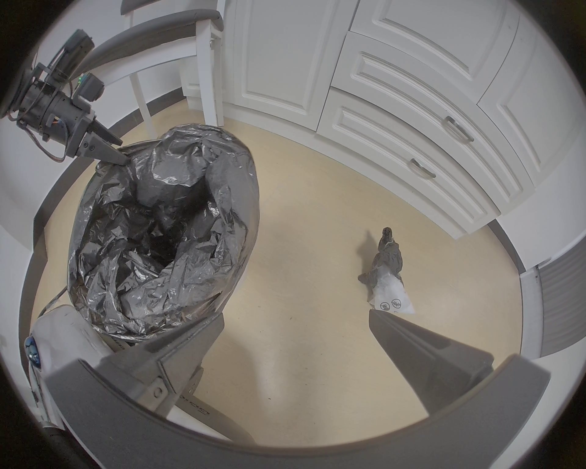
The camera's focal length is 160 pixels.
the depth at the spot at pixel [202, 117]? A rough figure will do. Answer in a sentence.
In camera coordinates, the spot at pixel [202, 117] has a depth of 631 millimeters.
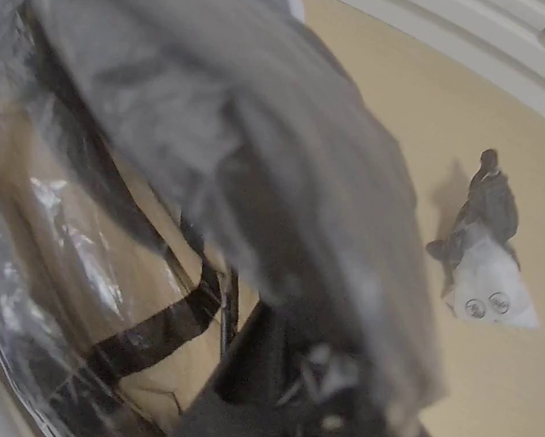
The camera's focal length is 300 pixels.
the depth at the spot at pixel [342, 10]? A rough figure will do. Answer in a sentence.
In camera coordinates, the spot at pixel [342, 10] has a depth of 546 millimeters.
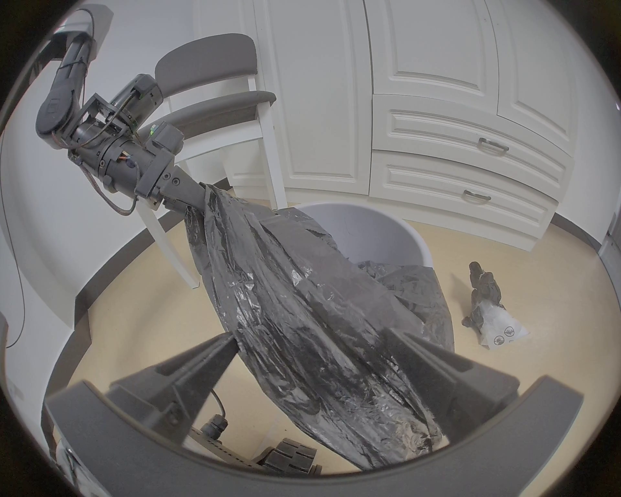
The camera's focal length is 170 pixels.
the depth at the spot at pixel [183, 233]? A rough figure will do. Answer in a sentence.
In camera coordinates, the spot at pixel [183, 233] has a depth of 741 millimeters.
